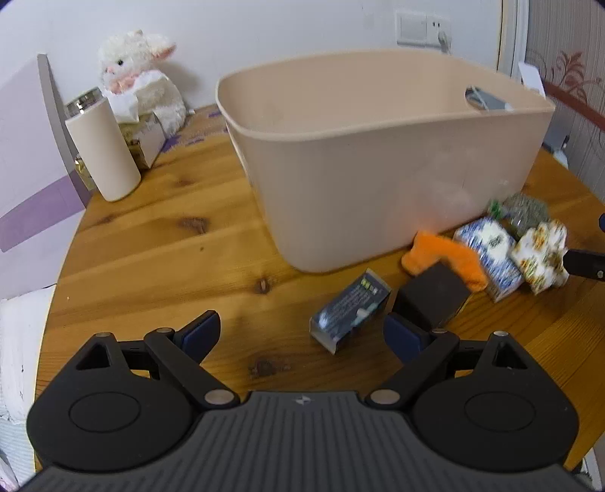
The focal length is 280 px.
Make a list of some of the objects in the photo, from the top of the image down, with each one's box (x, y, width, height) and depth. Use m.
- white plush toy: [98, 30, 88, 107]; 0.352 m
- beige plastic bin: [216, 48, 338, 224]; 0.127 m
- white cylindrical bottle: [65, 88, 76, 113]; 0.247 m
- tissue box: [119, 113, 47, 57]; 0.358 m
- tissue box: [454, 218, 70, 84]; 0.188 m
- orange cloth: [401, 231, 87, 61]; 0.179 m
- black cube box: [392, 262, 79, 69]; 0.156 m
- tissue box: [310, 269, 81, 85]; 0.171 m

